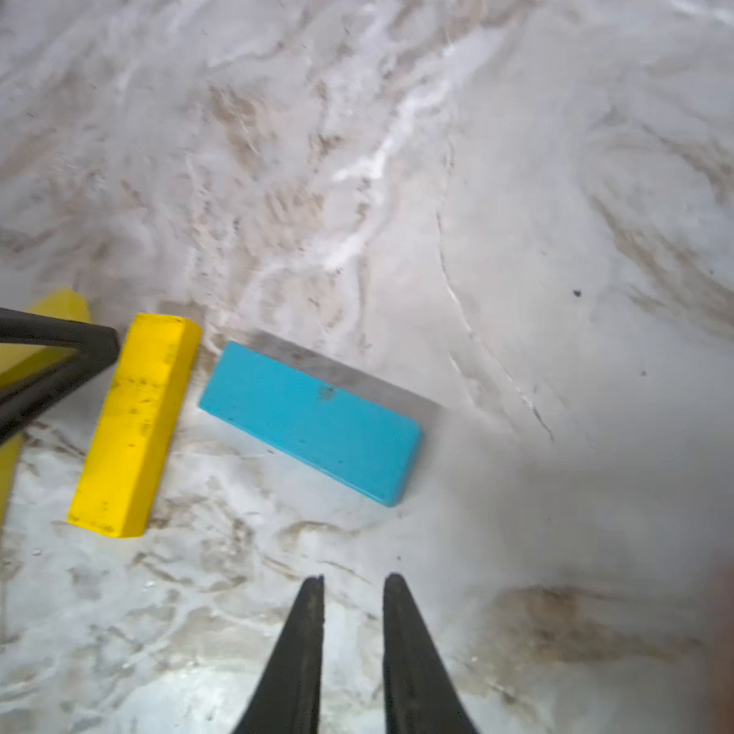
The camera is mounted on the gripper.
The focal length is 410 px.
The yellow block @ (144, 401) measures 32 millimeters across.
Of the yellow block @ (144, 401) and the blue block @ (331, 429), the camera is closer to the blue block.
